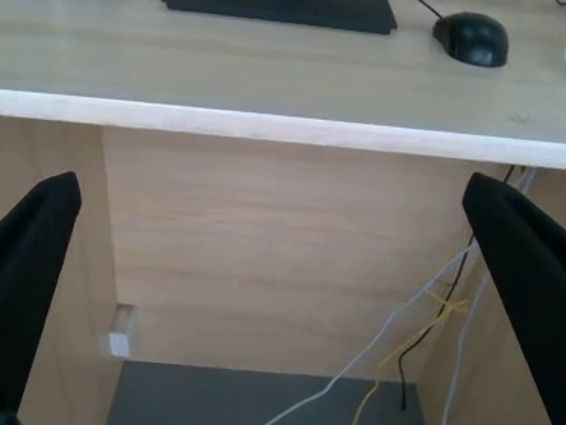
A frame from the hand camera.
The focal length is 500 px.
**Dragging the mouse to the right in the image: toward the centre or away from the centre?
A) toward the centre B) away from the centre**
B

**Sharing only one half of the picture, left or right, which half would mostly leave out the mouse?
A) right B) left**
B

